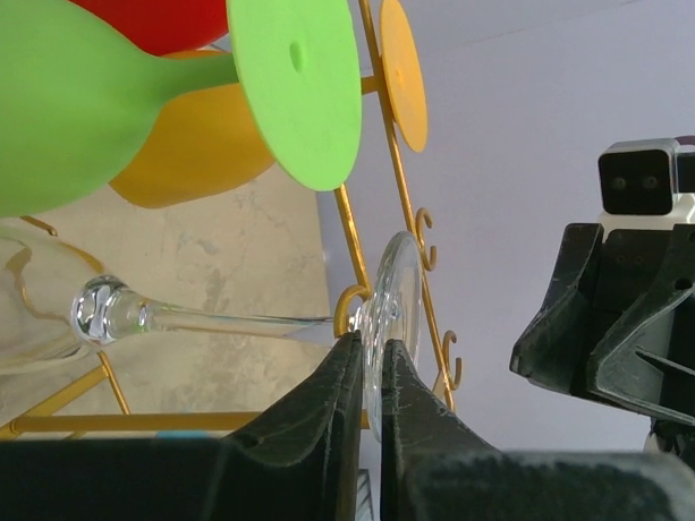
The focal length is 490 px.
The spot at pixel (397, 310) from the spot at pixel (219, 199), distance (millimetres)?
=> 505 mm
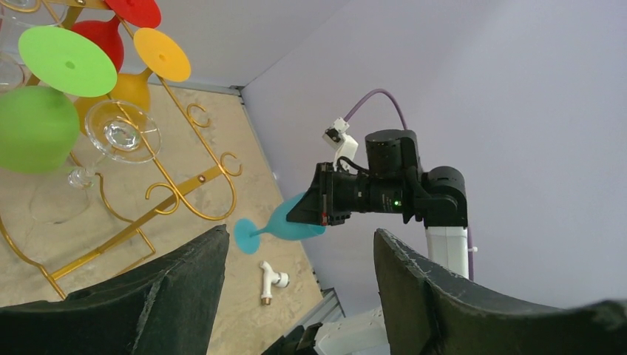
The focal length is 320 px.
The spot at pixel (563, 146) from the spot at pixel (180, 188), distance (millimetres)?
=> 752 mm
